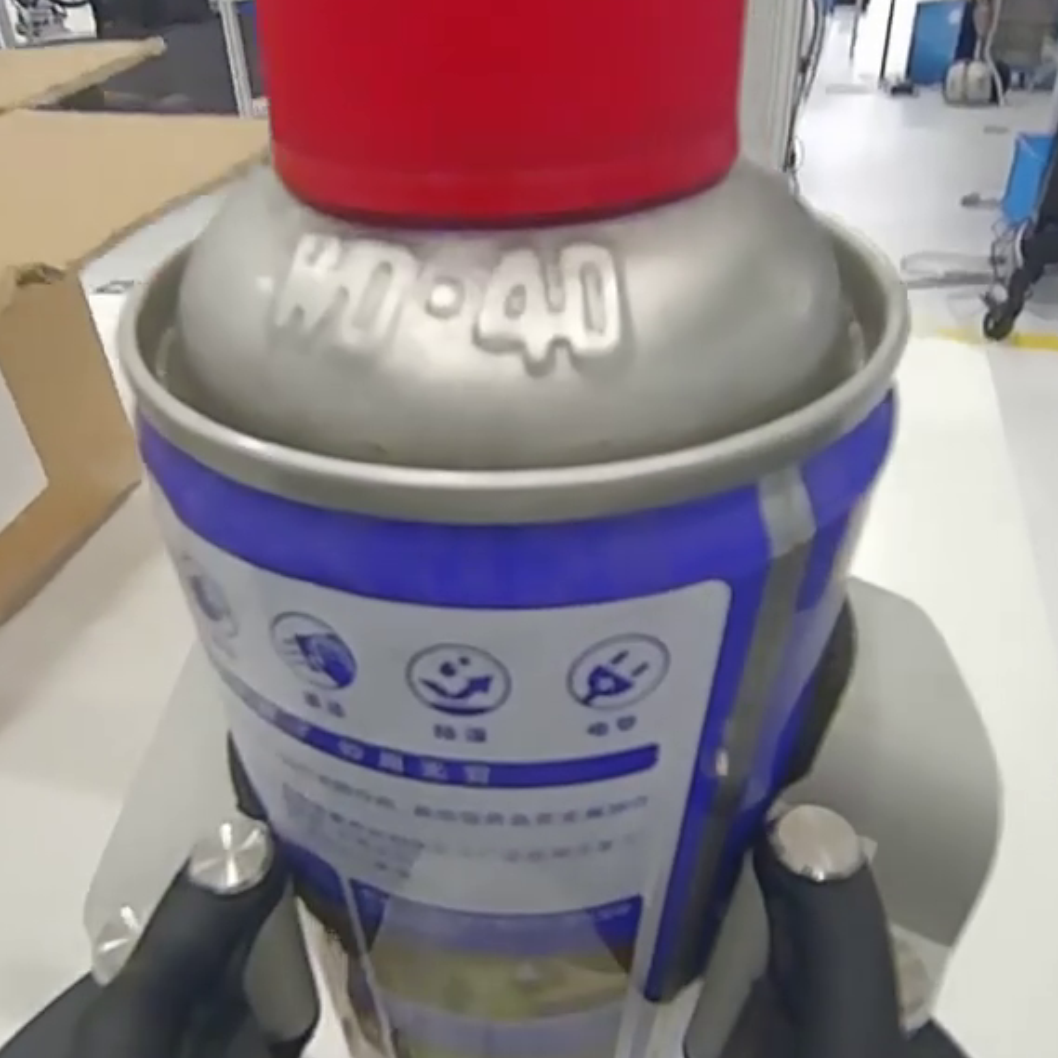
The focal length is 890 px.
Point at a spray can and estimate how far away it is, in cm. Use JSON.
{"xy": [515, 402], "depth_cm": 5.6}
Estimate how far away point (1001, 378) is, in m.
1.904
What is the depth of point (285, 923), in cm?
9.2
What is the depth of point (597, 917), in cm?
8.5
